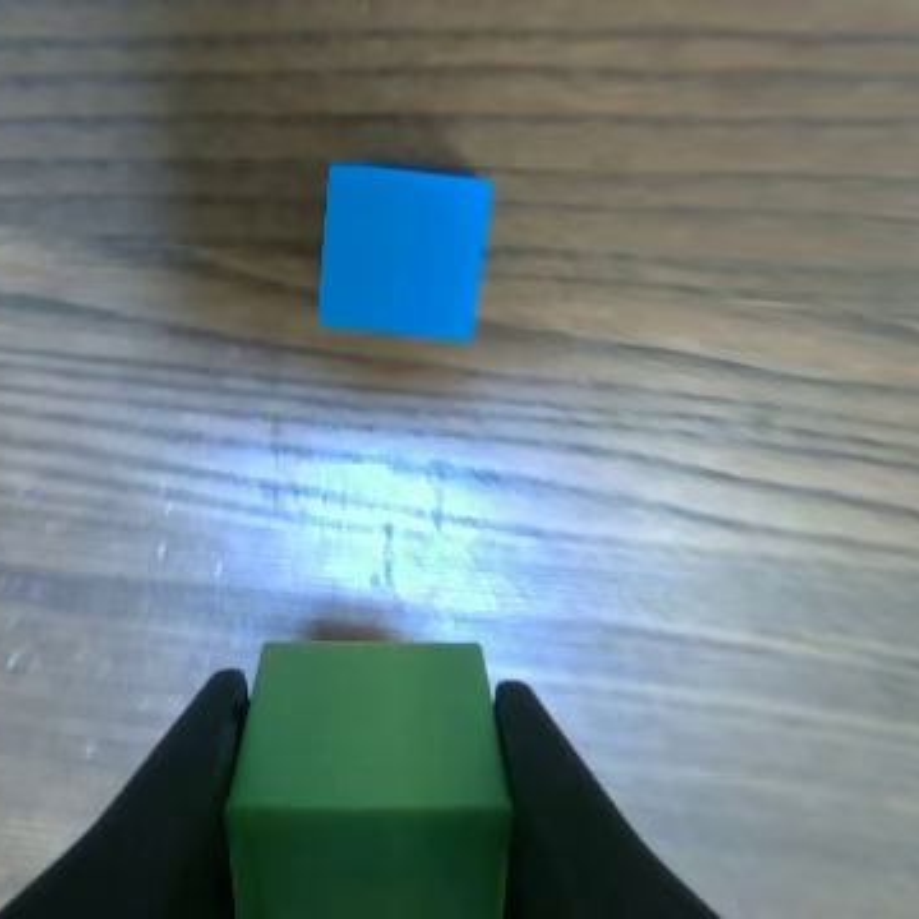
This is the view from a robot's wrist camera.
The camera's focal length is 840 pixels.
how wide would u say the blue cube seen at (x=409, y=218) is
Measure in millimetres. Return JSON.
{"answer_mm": 25}
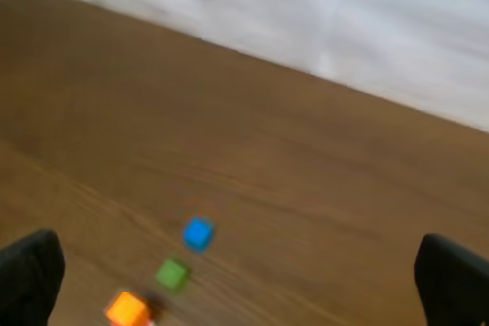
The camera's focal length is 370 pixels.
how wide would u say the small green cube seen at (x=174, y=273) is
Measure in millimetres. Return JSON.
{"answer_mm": 32}
